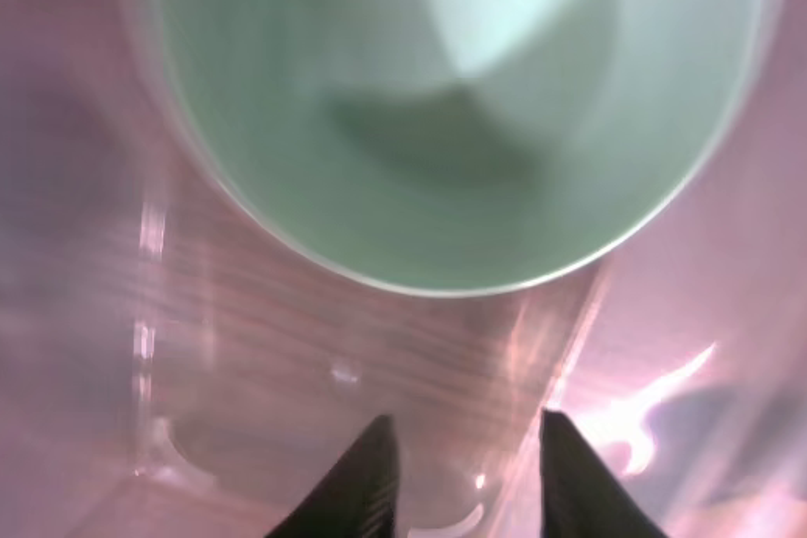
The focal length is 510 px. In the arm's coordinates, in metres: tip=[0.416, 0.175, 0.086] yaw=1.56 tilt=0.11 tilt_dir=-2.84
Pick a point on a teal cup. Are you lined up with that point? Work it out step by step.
Teal cup: at (453, 126)
Spot straight below the gripper: (467, 268)
Gap right in the picture ~ -0.006 m
Gap up in the picture ~ 0.051 m
Picture right, in the arm's axes = (cos(yaw), sin(yaw)) = (cos(1.56), sin(1.56)) = (0.011, 1.000)
Picture up, in the arm's axes = (-sin(yaw), cos(yaw)) = (-1.000, 0.011)
Move = gap right * picture right + gap up * picture up = -0.006 * (0.011, 1.000) + 0.051 * (-1.000, 0.011) = (-0.051, -0.005) m
Goal = tip + move = (0.416, 0.175) + (-0.051, -0.005) = (0.365, 0.170) m
Distance to move = sqrt((-0.051)**2 + (-0.005)**2) = 0.051 m
Lined up (within 0.02 m)? 0.051 >= 0.02, so no
